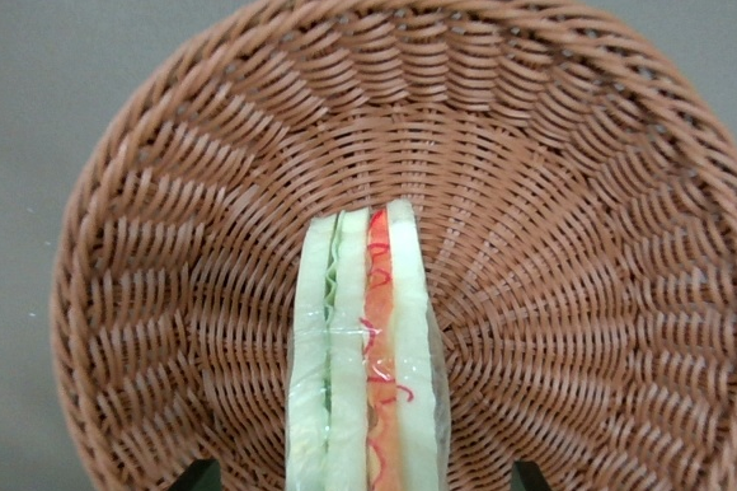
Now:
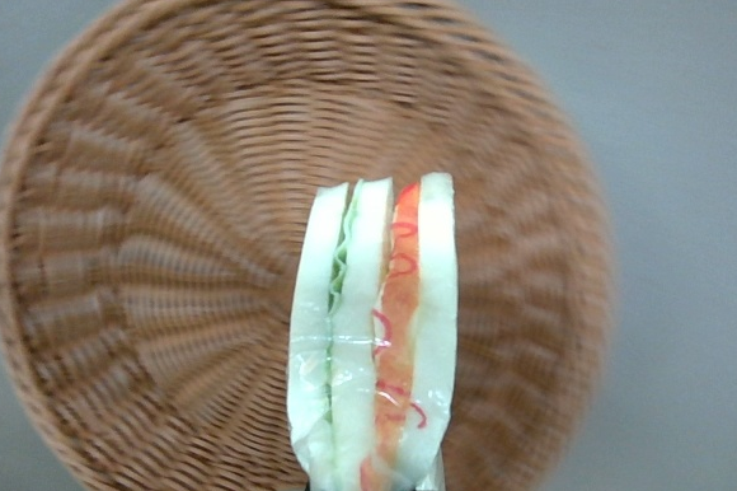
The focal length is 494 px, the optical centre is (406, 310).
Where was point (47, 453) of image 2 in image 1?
[72, 483]
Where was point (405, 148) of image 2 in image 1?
[539, 195]
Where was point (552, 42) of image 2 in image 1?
[705, 99]
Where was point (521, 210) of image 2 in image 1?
[666, 282]
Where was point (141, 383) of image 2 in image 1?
[201, 420]
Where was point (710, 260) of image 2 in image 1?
out of view
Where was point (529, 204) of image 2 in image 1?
[679, 277]
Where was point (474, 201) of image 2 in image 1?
[605, 262]
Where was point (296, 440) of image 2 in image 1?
moved
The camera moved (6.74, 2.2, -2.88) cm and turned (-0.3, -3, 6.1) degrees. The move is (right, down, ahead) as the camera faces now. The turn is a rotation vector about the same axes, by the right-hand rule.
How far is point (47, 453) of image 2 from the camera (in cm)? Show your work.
In image 1: (72, 483)
Lens distortion: small
Without the rotation = (72, 483) rotated by (0.3, 3, -6.1) degrees = (128, 507)
Shift in x = 128 − 47 = 81 px
Pixels from centre = 128 − 406 = -278 px
Depth = (focal length × move right − pixels from centre × move ahead) ÷ shift = (494 × 6.74 − (-278) × (-2.88)) ÷ 81 = (3329.56 − 800.64) ÷ 81 = 2528.92 ÷ 81 = 31.2 cm
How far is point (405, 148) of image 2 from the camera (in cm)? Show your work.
In image 1: (539, 195)
Lens distortion: small
Without the rotation = (539, 195) rotated by (0.3, 3, -6.1) degrees = (554, 175)
Shift in x = 554 − 405 = 149 px
Pixels from centre = 554 − 406 = 148 px
Depth = (focal length × move right − pixels from centre × move ahead) ÷ shift = (494 × 6.74 − 148 × (-2.88)) ÷ 149 = (3329.56 − (-426.24)) ÷ 149 = 3755.8 ÷ 149 = 25.2 cm
